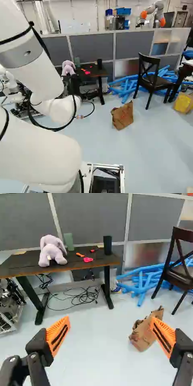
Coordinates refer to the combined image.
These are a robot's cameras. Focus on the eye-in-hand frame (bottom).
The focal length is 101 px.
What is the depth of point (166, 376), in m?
0.808
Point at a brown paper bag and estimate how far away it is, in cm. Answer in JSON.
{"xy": [142, 334], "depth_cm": 86.3}
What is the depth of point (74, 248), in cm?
123.3
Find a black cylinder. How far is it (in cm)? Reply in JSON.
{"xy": [107, 245], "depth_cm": 102.2}
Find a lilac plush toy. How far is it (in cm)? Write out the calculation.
Position in the image: (51, 251)
Edge pixels: (40, 251), (66, 251)
Size in the image = 66 - 40 = 26 px
True size ~ 22.8 cm
Distance = focal length * true size / size in the image = 101 * 22.8 / 26 = 88.6 cm
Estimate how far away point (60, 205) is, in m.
1.063
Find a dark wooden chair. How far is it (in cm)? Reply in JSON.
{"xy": [189, 277], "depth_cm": 100.8}
